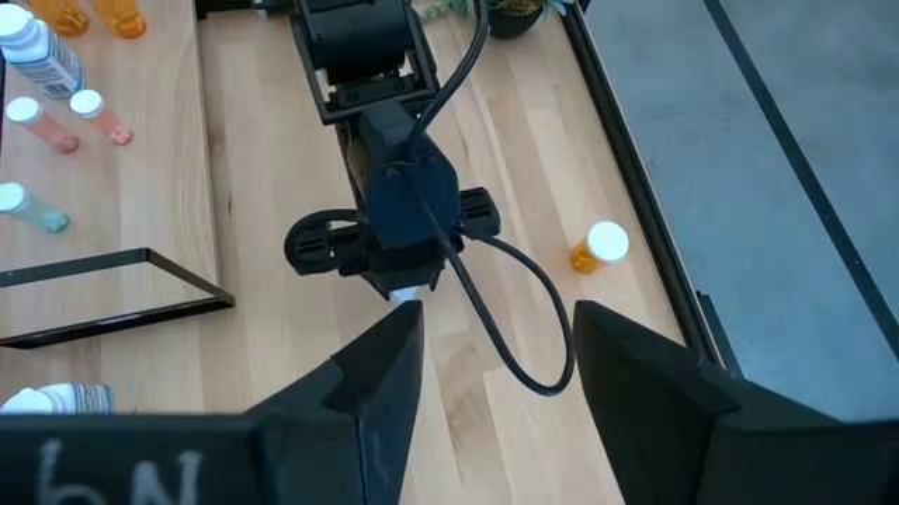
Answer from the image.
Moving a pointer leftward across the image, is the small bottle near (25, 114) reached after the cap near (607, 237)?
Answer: yes
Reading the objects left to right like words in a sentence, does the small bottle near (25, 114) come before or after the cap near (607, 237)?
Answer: before
